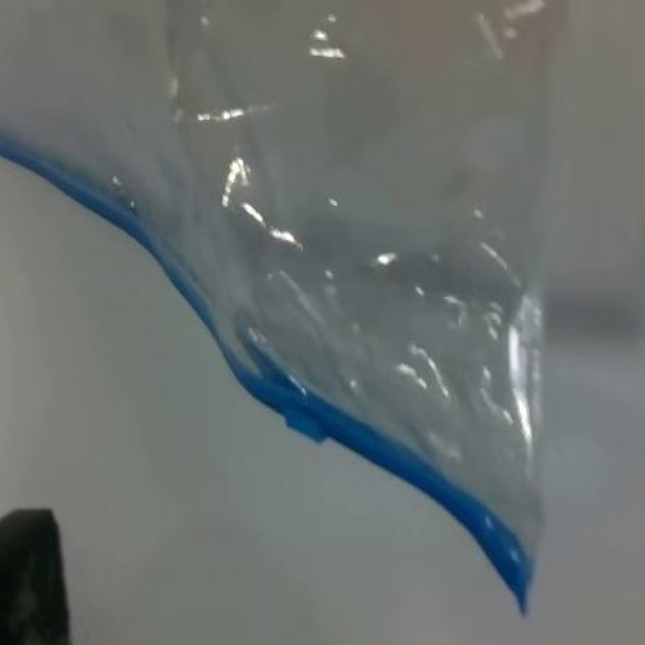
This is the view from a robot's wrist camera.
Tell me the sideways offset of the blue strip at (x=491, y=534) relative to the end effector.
3.2 cm right.
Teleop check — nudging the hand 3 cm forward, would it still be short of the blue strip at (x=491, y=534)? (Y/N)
Y.
